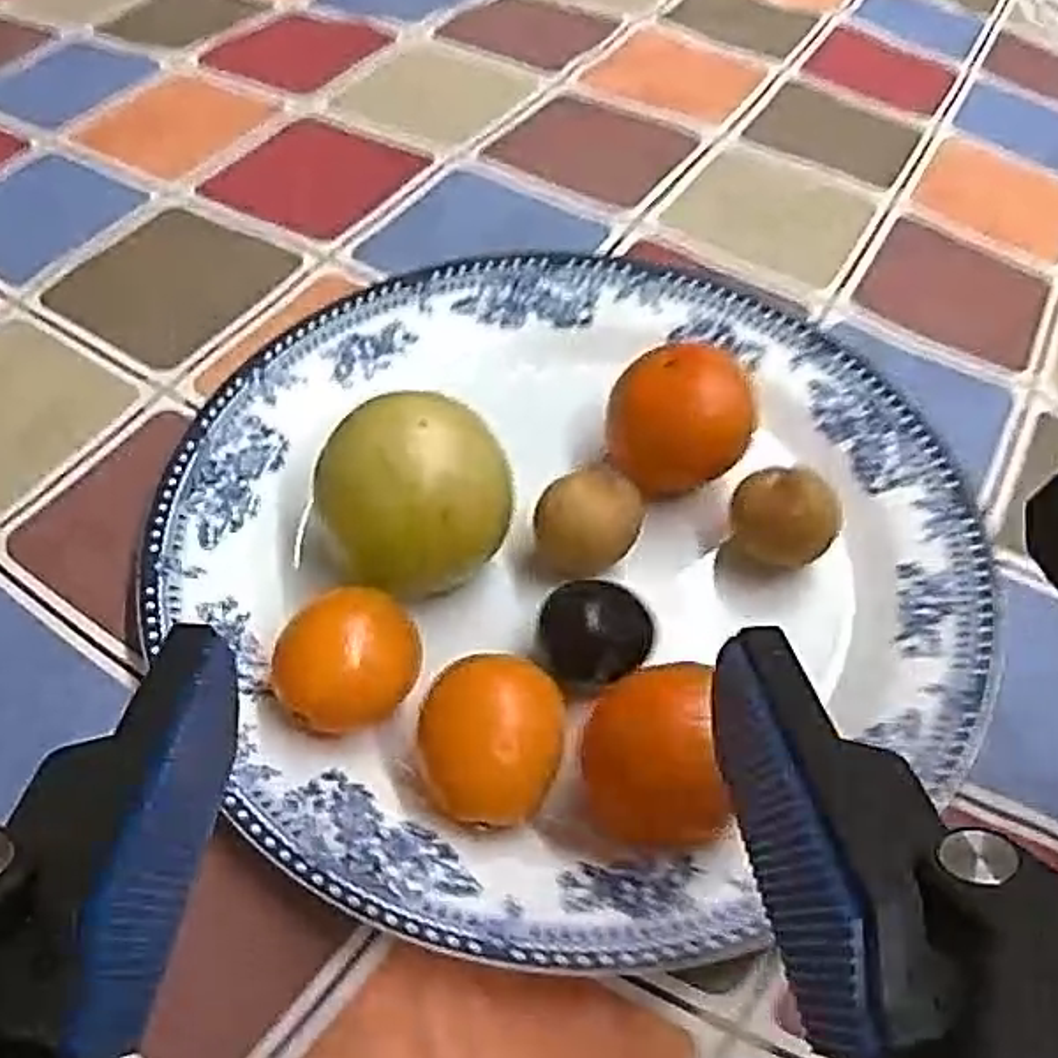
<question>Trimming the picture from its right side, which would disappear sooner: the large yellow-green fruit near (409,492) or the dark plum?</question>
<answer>the dark plum</answer>
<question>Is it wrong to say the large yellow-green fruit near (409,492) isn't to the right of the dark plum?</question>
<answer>no</answer>
